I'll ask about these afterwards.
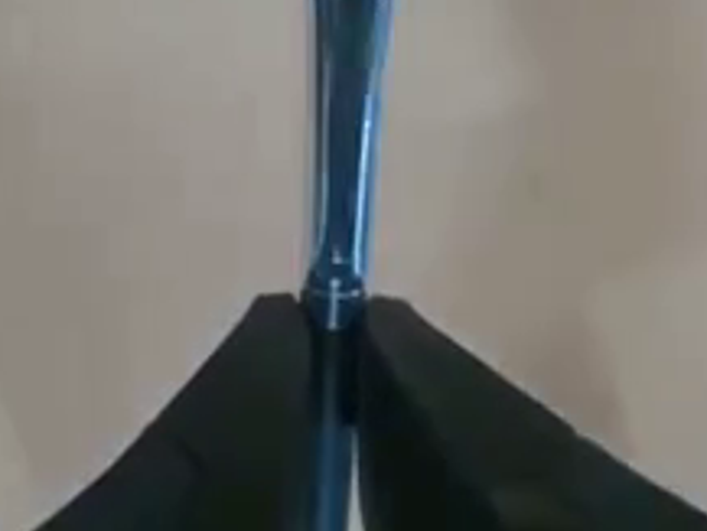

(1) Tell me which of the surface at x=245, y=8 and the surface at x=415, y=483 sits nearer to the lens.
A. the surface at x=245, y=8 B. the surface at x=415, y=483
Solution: B
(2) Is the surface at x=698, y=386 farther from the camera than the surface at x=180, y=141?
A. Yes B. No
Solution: A
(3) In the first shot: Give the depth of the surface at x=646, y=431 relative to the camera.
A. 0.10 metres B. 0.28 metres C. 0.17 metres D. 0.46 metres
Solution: B
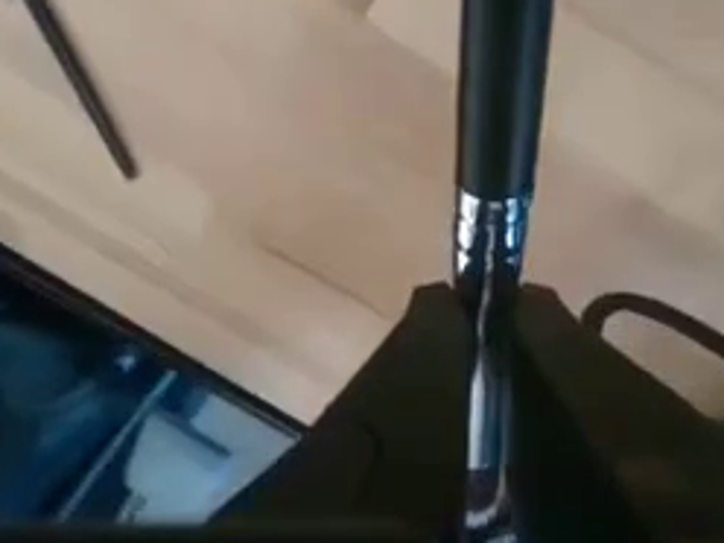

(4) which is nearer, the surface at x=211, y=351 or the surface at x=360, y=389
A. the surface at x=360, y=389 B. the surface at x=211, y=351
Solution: A
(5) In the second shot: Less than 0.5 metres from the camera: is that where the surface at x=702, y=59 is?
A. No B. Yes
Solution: B
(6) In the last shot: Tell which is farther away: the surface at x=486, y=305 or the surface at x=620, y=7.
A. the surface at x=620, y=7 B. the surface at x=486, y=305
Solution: A
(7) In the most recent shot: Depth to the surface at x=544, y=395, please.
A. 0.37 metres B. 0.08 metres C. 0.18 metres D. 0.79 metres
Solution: B
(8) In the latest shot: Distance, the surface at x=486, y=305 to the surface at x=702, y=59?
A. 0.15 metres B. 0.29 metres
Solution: A
